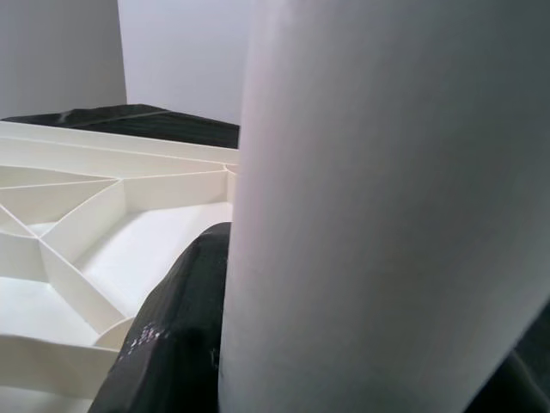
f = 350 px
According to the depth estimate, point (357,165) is 5.0 centimeters from the camera.
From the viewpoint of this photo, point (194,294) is 6.3 centimeters away.
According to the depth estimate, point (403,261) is 5.2 centimeters from the camera.
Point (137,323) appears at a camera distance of 6.3 centimeters.
